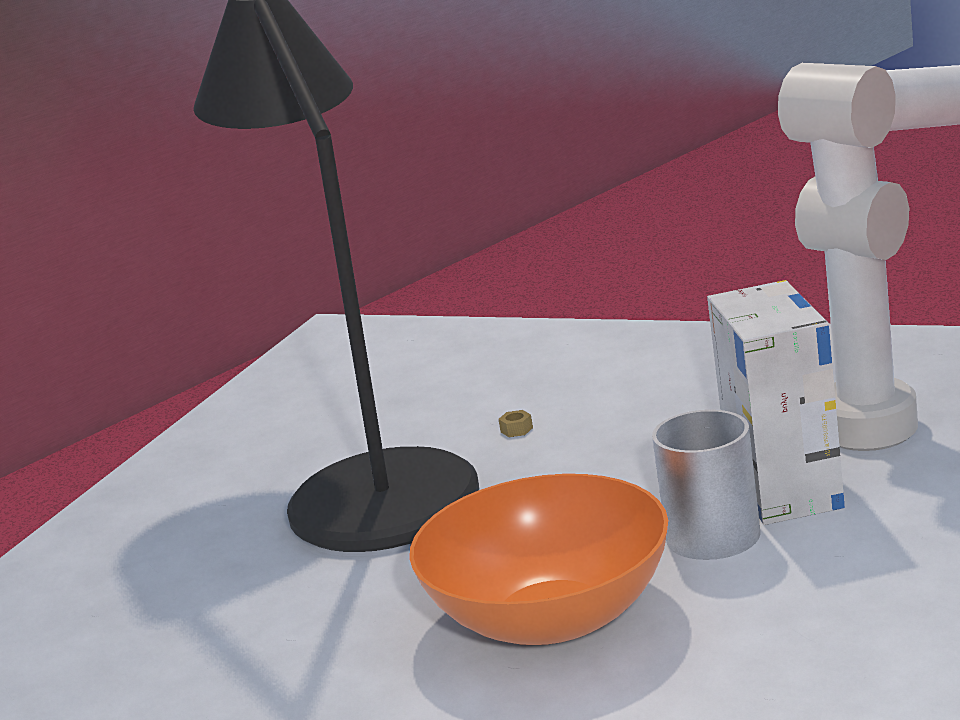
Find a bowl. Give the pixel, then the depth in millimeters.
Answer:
(541,556), 1245 millimeters

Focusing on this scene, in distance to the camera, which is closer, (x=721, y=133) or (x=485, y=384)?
(x=485, y=384)

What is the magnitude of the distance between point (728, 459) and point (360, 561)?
1.012ft

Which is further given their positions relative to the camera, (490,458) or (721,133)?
(721,133)

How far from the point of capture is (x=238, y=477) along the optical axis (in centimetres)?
149.3

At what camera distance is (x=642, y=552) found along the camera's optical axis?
1.196 metres

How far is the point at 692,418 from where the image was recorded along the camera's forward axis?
125.8 cm

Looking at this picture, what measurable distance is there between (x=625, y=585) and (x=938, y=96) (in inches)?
18.59

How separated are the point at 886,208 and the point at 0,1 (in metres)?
2.764

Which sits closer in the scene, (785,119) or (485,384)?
(785,119)

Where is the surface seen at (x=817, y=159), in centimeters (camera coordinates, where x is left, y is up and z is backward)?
(-25.9, 15.4, -127.6)

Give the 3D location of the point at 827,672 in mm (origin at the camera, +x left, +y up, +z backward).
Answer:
(-224, -202, -1073)

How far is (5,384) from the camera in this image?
376.2 centimetres

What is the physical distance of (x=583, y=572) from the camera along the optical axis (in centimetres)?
122.8

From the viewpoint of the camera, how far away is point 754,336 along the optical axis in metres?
1.205

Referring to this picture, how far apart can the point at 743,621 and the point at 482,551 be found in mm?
207

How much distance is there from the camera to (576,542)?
124.3 cm

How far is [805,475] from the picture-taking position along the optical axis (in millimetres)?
1251

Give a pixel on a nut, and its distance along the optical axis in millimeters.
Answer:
(515, 423), 1474 millimeters
